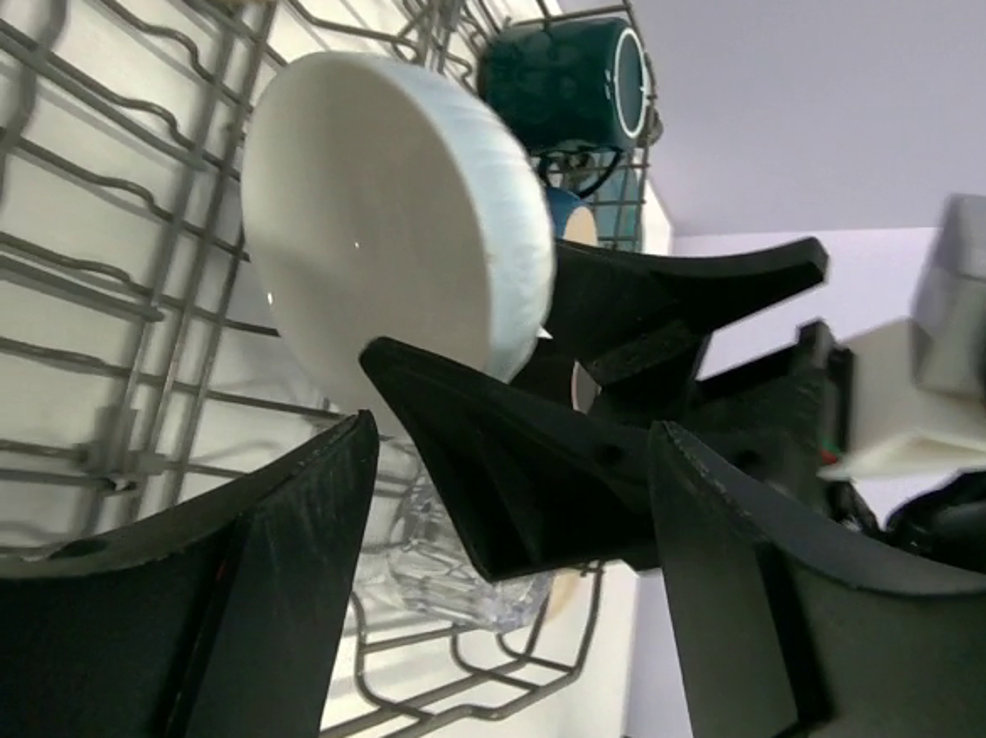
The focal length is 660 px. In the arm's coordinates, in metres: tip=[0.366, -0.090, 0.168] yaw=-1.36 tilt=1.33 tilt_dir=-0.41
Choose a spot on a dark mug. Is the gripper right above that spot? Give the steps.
Dark mug: pixel (567, 83)
Where the gripper would land: (73, 408)
Error right in the image: about 0.247 m
Error up in the image: about 0.196 m
Image right, in the arm's axes = (cos(yaw), sin(yaw)) = (cos(-1.36), sin(-1.36)) = (0.209, -0.978)
Image up, in the arm's axes = (-sin(yaw), cos(yaw)) = (0.978, 0.209)
Move = error right * image right + error up * image up = 0.247 * (0.209, -0.978) + 0.196 * (0.978, 0.209) = (0.243, -0.201) m
Target = tip + move = (0.366, -0.090) + (0.243, -0.201) = (0.609, -0.291) m
Distance to move = sqrt(0.243^2 + (-0.201)^2) = 0.315 m
Lined up (within 0.02 m)? 0.315 >= 0.02, so no
